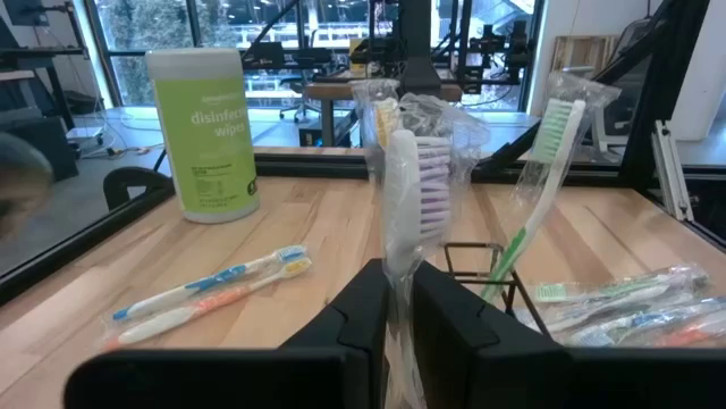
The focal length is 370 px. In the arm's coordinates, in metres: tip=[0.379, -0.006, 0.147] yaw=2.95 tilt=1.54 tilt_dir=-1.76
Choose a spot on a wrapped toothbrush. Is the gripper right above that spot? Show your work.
Wrapped toothbrush: pixel (404, 181)
Going straight down, the gripper lands at: (399, 272)
Gap right in the image ~ 0.001 m
Gap up in the image ~ 0.002 m
Image right, in the arm's axes = (cos(yaw), sin(yaw)) = (cos(2.95), sin(2.95)) = (-0.982, 0.190)
Image up, in the arm's axes = (-sin(yaw), cos(yaw)) = (-0.190, -0.982)
Move = gap right * image right + gap up * image up = 0.001 * (-0.982, 0.190) + 0.002 * (-0.190, -0.982) = (-0.001, -0.002) m
Target = tip + move = (0.379, -0.006) + (-0.001, -0.002) = (0.378, -0.008) m
Length of the move = sqrt((-0.001)**2 + (-0.002)**2) = 0.002 m
Lined up (within 0.02 m)? 0.002 < 0.02, so yes
